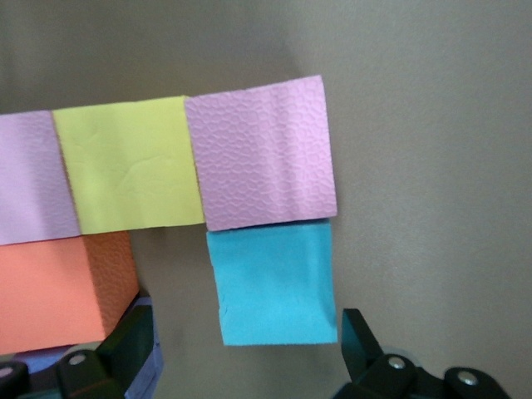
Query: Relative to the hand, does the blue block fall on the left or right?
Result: Right
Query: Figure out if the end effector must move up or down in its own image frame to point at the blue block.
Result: Up
